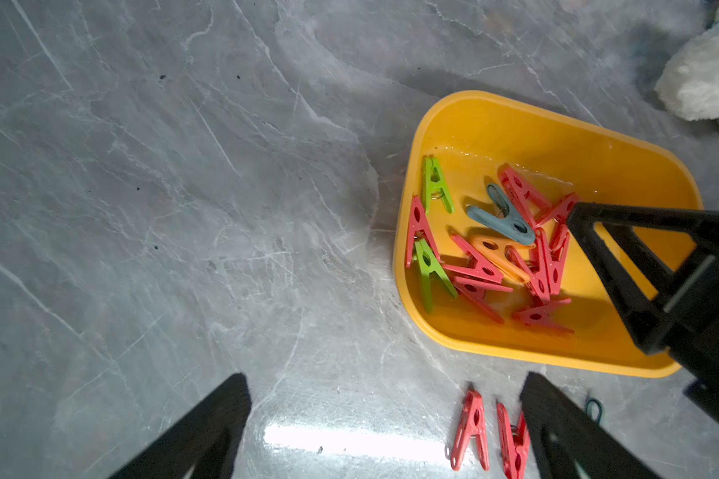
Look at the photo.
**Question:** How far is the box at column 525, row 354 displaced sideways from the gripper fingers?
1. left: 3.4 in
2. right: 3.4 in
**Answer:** 2

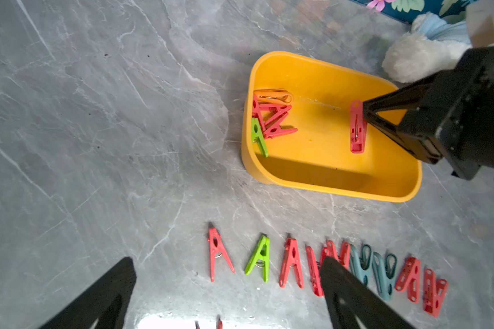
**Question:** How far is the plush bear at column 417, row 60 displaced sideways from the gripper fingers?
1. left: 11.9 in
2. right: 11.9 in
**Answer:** 2

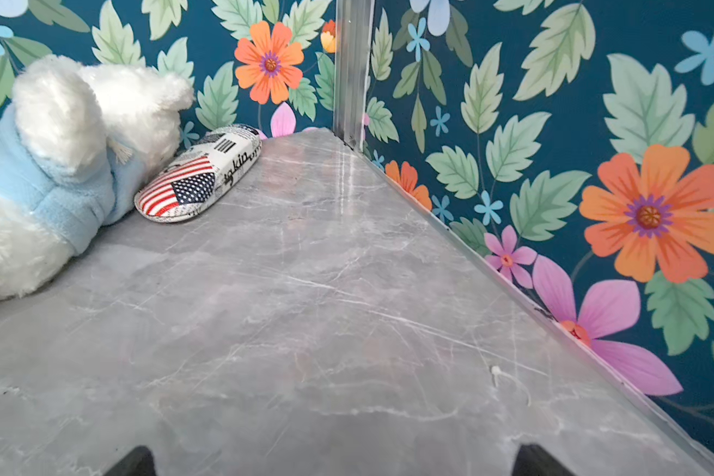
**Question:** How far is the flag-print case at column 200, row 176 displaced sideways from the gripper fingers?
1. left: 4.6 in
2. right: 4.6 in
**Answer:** 1

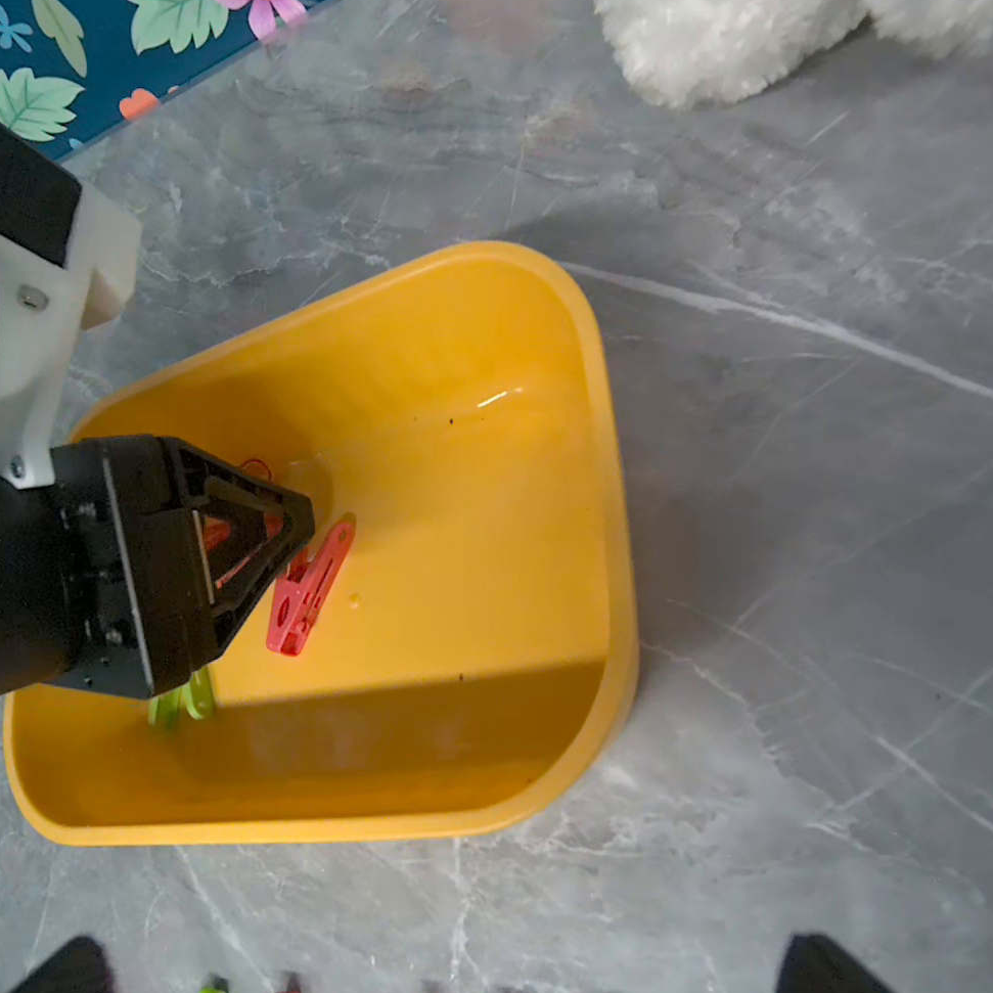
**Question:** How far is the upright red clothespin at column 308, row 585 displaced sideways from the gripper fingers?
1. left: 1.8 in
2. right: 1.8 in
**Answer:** 1

